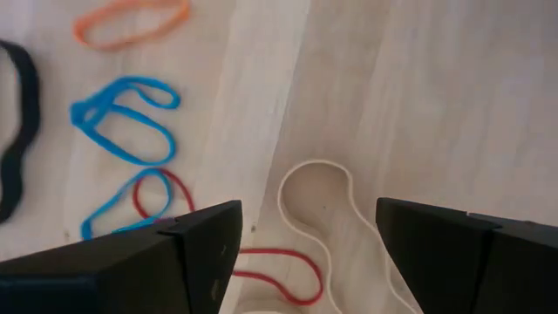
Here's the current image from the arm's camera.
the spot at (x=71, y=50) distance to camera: 192mm
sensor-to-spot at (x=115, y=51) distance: 189mm
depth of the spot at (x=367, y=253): 181mm
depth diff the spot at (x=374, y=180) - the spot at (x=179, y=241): 114mm
